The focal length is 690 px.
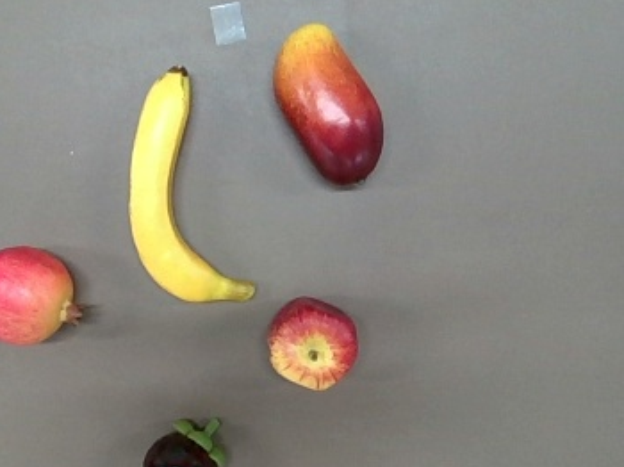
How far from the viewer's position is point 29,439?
0.570m

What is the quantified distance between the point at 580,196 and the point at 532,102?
0.278 feet

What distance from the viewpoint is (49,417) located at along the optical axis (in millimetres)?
569

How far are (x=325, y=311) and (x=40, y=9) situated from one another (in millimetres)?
325

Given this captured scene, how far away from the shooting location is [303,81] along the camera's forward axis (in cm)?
50.5

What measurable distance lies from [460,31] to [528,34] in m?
0.052

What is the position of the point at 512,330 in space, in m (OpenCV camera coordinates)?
(0.163, 0.081, 0.587)

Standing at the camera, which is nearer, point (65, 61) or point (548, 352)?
point (65, 61)

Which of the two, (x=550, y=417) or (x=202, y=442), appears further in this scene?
(x=550, y=417)

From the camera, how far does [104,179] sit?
0.550m

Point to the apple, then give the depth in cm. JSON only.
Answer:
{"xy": [312, 343], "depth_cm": 51.5}

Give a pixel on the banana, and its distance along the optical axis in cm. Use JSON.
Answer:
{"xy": [157, 191], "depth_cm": 52.6}

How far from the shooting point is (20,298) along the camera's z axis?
0.491 metres

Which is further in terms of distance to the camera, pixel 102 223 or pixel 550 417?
pixel 550 417

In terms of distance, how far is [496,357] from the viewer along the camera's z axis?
23.21 inches

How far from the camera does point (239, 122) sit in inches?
21.76

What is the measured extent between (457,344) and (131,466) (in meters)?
0.297

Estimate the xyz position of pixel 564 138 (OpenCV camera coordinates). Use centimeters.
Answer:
(19.6, -7.4, 57.2)

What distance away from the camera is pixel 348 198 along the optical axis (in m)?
0.566
